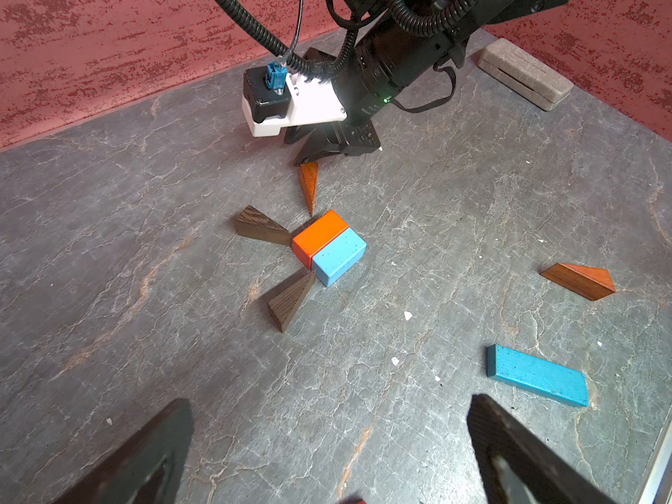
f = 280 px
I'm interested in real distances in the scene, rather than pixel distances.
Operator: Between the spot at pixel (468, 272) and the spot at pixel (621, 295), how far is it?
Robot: 19.2 cm.
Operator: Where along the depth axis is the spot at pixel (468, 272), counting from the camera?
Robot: 34.5 cm.
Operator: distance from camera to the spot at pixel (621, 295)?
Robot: 35.3 cm.
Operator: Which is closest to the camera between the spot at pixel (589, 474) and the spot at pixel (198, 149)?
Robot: The spot at pixel (589, 474).
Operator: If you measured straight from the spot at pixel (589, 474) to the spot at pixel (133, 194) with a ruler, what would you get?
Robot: 55.0 cm.
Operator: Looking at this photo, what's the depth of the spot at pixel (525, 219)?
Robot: 39.3 cm.
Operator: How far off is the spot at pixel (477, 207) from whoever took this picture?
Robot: 39.4 cm.
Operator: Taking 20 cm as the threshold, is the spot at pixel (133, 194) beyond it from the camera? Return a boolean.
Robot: True
